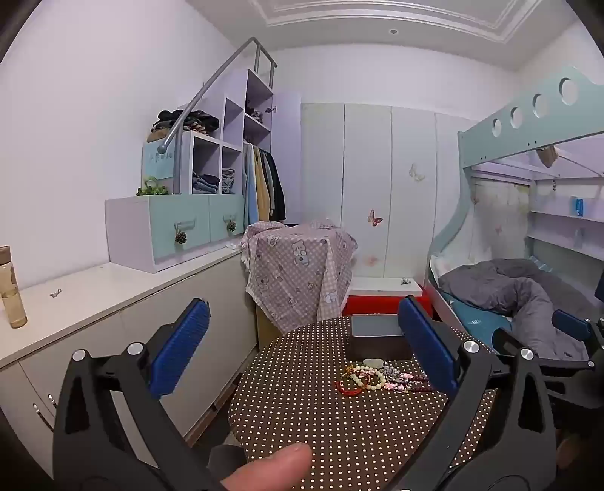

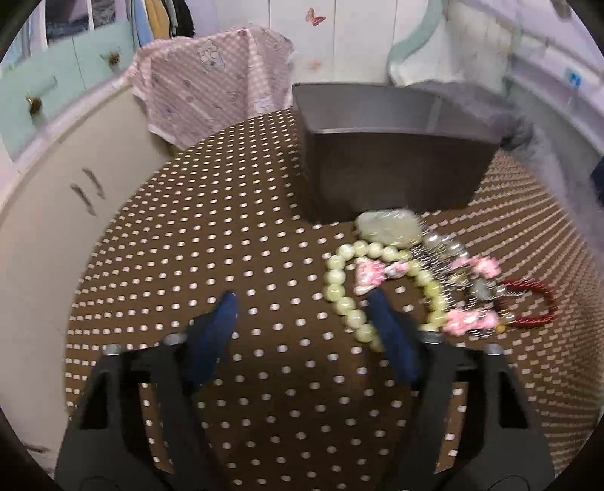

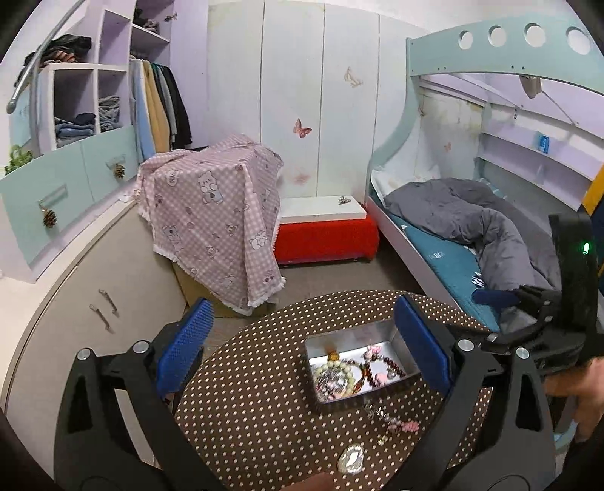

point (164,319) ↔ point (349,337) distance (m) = 0.9
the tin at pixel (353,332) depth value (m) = 0.3
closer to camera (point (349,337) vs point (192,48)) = point (349,337)
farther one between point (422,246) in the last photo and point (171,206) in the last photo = point (422,246) in the last photo
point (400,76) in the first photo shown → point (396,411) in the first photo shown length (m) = 2.2
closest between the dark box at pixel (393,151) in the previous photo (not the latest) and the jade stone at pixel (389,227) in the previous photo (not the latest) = dark box
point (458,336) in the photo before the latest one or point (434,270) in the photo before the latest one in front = point (458,336) in the photo before the latest one
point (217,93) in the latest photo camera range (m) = 1.2
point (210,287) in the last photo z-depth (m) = 1.0
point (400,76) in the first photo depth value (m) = 1.6
